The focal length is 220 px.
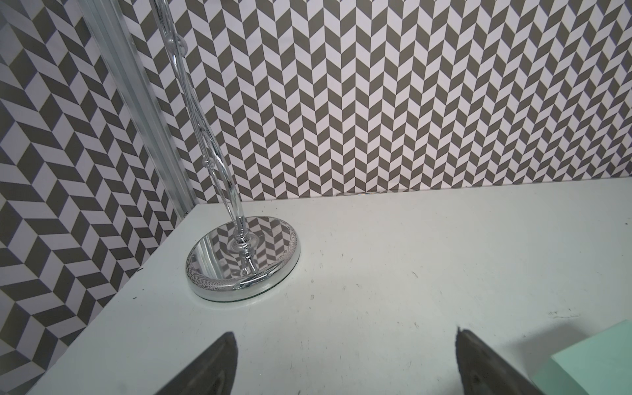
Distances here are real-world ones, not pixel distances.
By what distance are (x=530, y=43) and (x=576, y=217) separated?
29.7 cm

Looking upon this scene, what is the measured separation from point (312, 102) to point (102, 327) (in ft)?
1.351

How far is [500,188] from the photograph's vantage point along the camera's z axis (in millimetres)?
454

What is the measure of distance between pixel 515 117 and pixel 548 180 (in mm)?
183

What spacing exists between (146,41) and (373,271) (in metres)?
0.477

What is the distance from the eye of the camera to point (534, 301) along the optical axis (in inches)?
9.64

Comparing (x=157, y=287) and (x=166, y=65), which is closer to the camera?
(x=157, y=287)

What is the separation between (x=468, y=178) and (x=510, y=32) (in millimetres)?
259

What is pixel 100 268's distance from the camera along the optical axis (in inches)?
12.37

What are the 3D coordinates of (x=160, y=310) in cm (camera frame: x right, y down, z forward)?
(-19.8, 11.6, 26.0)

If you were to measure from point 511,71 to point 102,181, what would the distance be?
0.713 m

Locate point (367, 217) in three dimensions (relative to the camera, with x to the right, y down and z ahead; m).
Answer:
(0.070, 0.019, 0.388)

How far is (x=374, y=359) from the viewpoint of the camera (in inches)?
7.98

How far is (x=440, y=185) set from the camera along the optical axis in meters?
0.510

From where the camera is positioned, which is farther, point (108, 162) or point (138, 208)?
point (138, 208)

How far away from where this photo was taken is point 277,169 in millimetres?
462

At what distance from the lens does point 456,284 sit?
267 mm

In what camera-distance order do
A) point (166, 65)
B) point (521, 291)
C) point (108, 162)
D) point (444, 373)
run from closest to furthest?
point (444, 373) → point (521, 291) → point (108, 162) → point (166, 65)

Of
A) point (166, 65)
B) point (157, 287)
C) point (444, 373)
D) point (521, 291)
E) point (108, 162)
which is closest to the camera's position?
point (444, 373)

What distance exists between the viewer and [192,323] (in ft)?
0.799

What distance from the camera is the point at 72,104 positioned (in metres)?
0.294

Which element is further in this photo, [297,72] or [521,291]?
[297,72]

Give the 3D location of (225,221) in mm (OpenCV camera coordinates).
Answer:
(-188, 28, 407)
